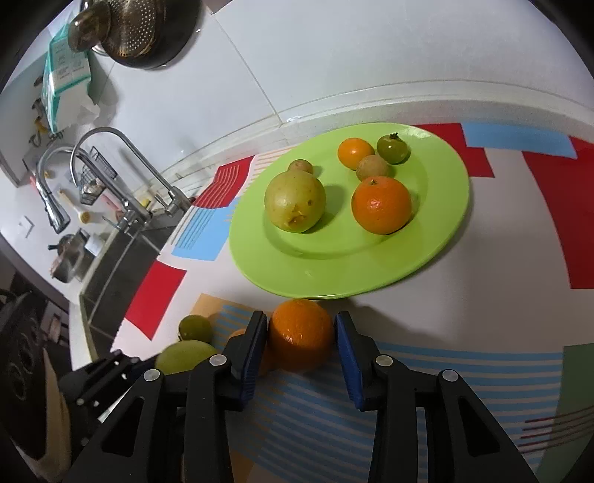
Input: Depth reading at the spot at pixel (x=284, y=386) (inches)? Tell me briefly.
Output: It's about 5 in away.
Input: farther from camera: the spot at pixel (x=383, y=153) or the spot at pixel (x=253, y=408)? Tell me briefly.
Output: The spot at pixel (x=383, y=153) is further.
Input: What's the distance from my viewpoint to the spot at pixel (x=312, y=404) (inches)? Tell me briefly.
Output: That's 4 in.
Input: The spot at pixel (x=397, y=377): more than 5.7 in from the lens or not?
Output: nope
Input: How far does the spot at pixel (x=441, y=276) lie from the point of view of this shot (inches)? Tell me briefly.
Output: About 5 in from the camera.
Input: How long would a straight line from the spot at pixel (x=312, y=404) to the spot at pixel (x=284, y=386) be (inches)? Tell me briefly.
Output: Roughly 1 in.
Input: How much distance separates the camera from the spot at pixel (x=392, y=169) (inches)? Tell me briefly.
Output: It's 7 in away.
